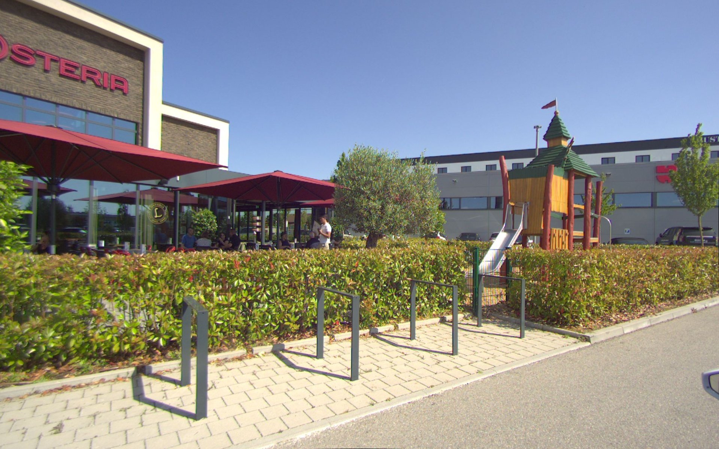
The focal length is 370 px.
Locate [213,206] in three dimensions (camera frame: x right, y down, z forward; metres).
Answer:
(-5.80, -0.79, 14.39)

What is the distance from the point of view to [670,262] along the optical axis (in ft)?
24.9

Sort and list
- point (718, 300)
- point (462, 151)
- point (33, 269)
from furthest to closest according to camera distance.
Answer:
point (462, 151)
point (718, 300)
point (33, 269)

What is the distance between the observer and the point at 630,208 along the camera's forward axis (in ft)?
93.9

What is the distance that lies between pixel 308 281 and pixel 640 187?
32702mm

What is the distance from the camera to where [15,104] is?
1300 cm

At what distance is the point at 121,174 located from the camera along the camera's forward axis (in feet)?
32.0

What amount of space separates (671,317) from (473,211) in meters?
28.0

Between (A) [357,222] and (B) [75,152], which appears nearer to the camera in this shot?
(A) [357,222]

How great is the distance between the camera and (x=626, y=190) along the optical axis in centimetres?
2902

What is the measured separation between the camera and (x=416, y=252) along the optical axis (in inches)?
235

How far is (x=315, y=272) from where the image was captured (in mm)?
4896

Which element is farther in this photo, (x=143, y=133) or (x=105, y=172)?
(x=143, y=133)

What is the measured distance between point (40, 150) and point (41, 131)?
9.22 feet

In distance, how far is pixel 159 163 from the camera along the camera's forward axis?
8257 millimetres

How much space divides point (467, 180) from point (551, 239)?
24.5 metres

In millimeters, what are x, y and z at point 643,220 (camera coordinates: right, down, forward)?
(21667, -468, 28399)

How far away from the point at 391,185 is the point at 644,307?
510 cm

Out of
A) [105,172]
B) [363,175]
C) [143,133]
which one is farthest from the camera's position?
[143,133]

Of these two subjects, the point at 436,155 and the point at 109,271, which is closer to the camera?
the point at 109,271

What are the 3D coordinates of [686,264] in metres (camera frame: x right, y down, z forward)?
(6.95, 0.77, 7.91)

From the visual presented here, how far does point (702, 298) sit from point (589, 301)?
4.48 m

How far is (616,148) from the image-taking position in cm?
5406
